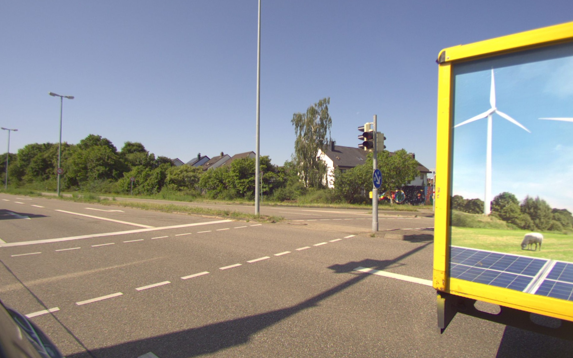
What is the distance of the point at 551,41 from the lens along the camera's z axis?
1646 millimetres

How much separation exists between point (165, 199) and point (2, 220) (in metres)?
22.6

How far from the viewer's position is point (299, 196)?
32.9m

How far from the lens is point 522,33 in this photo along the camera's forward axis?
1666mm

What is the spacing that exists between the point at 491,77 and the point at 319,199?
29.3m

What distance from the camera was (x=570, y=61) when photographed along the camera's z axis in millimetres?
1592

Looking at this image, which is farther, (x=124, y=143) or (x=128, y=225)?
(x=124, y=143)

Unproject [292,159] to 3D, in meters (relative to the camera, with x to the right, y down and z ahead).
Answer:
(0.83, -2.69, 42.99)

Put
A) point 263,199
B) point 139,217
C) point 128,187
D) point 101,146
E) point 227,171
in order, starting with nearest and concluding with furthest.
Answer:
1. point 139,217
2. point 263,199
3. point 227,171
4. point 128,187
5. point 101,146

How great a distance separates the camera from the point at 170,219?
1245 centimetres

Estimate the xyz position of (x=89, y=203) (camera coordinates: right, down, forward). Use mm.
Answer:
(-14429, 1788, 22476)

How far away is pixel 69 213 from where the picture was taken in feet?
50.7

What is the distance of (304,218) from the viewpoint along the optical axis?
14648 mm

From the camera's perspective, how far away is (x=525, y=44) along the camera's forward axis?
5.59ft

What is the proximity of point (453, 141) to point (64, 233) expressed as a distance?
10.4 metres

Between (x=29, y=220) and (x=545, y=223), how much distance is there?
1637 centimetres

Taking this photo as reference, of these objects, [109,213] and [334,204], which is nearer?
[109,213]

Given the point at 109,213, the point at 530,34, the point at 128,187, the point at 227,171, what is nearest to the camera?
the point at 530,34

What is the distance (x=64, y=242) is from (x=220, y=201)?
81.5 feet

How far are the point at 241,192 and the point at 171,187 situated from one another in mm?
16540

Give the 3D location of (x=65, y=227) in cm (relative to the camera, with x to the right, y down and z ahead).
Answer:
(-745, 159, 1034)

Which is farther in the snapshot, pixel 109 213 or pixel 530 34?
pixel 109 213

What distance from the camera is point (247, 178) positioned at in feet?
111
